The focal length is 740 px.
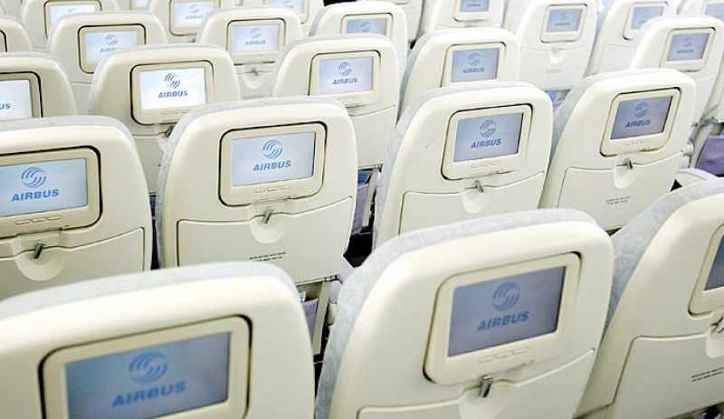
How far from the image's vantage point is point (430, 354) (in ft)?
3.10

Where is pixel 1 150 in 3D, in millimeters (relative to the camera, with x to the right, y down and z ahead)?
(-616, -100, 1263)

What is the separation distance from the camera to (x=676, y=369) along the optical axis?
1291 mm

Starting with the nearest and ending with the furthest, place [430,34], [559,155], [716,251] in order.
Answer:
1. [716,251]
2. [559,155]
3. [430,34]

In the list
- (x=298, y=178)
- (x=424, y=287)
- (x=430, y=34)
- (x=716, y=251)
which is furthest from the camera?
(x=430, y=34)

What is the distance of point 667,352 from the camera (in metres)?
1.26

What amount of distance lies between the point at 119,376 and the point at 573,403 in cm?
71

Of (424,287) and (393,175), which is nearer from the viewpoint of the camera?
(424,287)

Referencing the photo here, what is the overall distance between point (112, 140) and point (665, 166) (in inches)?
60.4

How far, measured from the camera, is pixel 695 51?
283 cm

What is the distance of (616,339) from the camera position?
1.23 meters

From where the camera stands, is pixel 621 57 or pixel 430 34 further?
pixel 621 57

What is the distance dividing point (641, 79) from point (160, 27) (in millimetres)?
1688

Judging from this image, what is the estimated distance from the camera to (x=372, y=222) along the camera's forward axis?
2.96 metres

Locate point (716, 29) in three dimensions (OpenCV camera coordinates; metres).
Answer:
(1.32, -0.67, 2.76)

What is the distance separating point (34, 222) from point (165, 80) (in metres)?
0.76

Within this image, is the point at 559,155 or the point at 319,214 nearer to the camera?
the point at 319,214

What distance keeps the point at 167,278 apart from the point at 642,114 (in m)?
1.53

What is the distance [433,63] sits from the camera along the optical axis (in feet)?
8.13

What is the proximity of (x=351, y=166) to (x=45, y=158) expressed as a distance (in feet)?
2.07

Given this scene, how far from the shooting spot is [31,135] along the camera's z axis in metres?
1.28

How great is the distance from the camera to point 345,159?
1608 mm

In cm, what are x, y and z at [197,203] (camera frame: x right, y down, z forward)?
(-34, -1, 152)
